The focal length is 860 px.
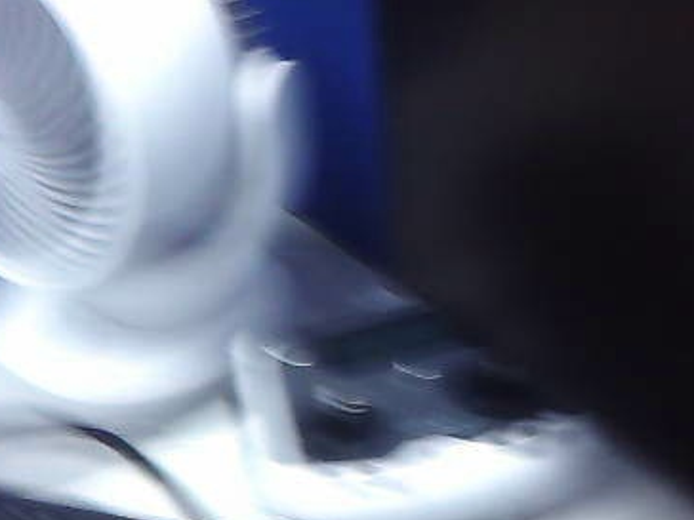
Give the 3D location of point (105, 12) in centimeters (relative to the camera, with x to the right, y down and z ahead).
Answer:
(-10.2, -10.4, 37.5)

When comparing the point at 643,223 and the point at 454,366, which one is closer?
the point at 643,223

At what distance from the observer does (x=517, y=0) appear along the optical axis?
0.843ft

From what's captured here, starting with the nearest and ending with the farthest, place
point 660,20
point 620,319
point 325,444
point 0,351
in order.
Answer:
point 660,20, point 620,319, point 325,444, point 0,351

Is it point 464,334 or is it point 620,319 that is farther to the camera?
point 464,334

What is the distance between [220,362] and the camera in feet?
1.667

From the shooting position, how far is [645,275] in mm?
284

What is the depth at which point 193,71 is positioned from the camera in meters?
0.403

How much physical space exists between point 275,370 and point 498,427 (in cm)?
12.3

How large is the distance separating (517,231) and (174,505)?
0.227 meters

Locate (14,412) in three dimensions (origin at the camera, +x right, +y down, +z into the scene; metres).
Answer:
(-0.202, 0.092, 0.515)

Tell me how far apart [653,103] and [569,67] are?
2.8cm

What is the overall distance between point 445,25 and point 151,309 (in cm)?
27.2

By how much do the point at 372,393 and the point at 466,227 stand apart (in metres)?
0.109

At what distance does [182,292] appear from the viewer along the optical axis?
19.14 inches

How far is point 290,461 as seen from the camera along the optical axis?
41.4cm

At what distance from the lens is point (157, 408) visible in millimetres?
493

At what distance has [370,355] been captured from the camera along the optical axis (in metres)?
0.438

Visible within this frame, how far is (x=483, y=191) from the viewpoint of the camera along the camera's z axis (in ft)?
1.079

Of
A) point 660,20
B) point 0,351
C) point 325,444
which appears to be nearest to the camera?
point 660,20

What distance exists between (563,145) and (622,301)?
0.200 ft

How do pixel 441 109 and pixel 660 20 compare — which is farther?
pixel 441 109

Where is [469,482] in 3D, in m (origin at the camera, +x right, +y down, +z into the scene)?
(0.055, 0.100, 0.384)
